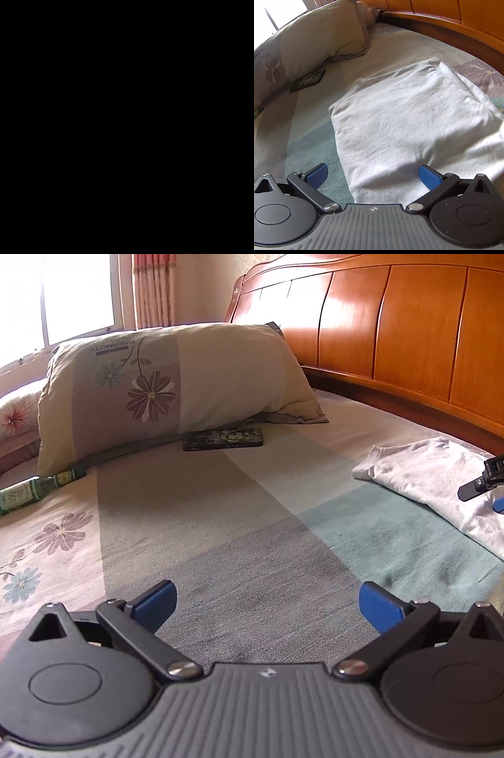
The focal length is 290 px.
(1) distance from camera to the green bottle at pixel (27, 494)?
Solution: Looks like 43.5 centimeters.
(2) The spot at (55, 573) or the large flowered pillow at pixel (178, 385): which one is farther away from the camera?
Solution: The farther one is the large flowered pillow at pixel (178, 385).
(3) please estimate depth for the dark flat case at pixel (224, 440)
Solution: Looks like 57.0 centimeters.
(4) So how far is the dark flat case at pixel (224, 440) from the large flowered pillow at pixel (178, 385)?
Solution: About 15.4 centimeters apart.
